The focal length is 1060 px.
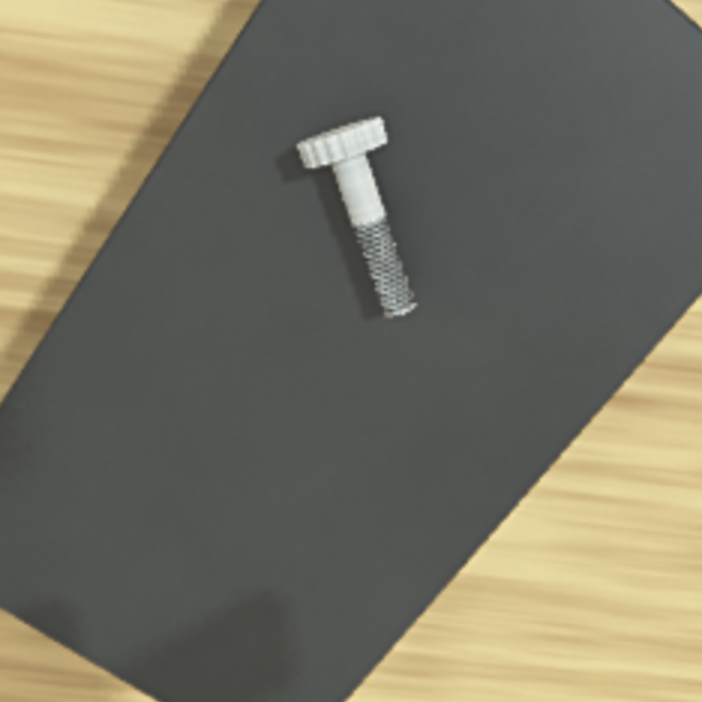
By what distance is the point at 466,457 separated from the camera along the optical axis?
0.663 ft

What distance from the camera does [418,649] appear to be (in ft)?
0.946

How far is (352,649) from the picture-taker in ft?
0.715

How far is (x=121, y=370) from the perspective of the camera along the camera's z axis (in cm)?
20.5

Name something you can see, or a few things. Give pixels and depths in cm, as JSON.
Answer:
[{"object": "box", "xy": [253, 334], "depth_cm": 20.0}, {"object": "bolt", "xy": [364, 205], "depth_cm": 18.0}]

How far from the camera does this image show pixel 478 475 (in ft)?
0.665

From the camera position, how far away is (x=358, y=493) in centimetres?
20.7
